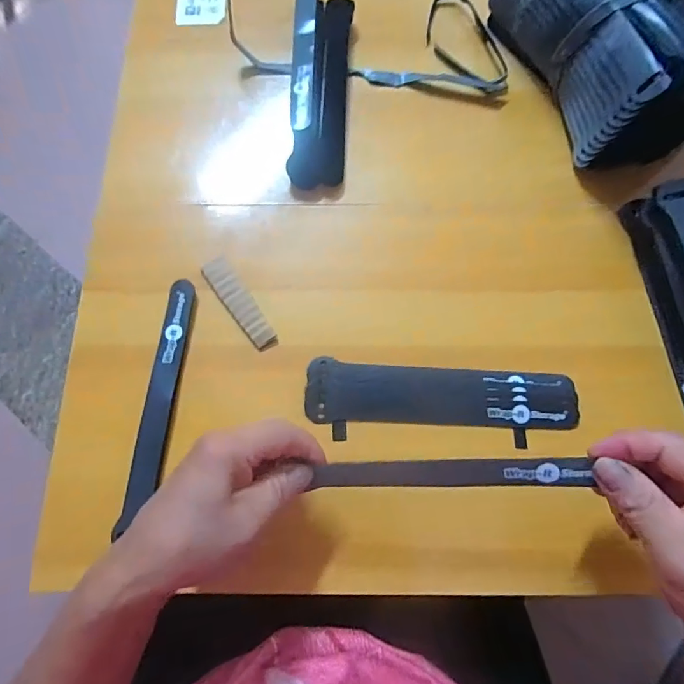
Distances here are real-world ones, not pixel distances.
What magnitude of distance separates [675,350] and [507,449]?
15.3 centimetres

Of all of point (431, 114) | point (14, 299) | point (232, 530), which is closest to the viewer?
point (232, 530)

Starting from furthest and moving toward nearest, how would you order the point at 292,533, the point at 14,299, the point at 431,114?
1. the point at 14,299
2. the point at 431,114
3. the point at 292,533

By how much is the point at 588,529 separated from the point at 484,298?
0.192 metres

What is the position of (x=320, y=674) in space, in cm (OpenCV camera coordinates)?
(-1.4, 21.0, 31.4)

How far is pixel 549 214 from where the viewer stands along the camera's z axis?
1.398 feet

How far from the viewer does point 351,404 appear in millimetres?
361

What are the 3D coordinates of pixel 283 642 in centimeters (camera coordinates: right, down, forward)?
(-4.1, 20.6, 33.8)

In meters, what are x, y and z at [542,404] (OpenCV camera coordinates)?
(0.148, 0.046, 0.362)

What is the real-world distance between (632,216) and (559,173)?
0.072 metres

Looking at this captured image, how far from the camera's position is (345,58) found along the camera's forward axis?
43.5cm

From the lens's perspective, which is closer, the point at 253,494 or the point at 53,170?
the point at 253,494

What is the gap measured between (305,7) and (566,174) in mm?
282

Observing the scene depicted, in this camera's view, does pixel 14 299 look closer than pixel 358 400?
No

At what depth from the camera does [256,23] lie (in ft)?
1.836

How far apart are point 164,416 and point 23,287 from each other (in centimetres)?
71.7

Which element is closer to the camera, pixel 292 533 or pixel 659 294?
pixel 292 533

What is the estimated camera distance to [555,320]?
0.414 metres

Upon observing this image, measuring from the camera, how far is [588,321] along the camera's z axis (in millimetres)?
407

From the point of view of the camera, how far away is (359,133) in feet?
1.397

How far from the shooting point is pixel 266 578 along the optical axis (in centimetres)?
33.3

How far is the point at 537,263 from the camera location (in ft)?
1.401

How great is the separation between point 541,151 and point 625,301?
152 millimetres
